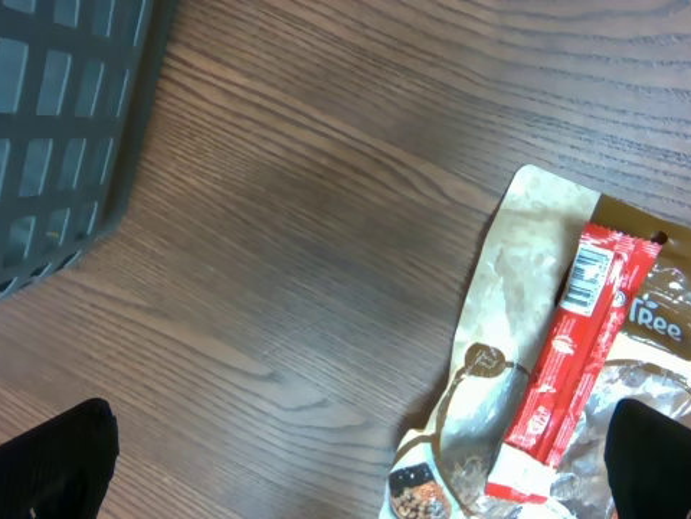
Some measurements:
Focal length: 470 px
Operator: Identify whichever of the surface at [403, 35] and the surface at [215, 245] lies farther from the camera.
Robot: the surface at [215, 245]
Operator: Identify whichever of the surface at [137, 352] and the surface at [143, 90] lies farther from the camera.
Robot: the surface at [137, 352]
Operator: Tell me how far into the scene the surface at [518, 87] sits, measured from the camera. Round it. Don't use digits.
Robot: twenty-four centimetres
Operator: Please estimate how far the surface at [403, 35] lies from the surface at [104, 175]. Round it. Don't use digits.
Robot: eighteen centimetres
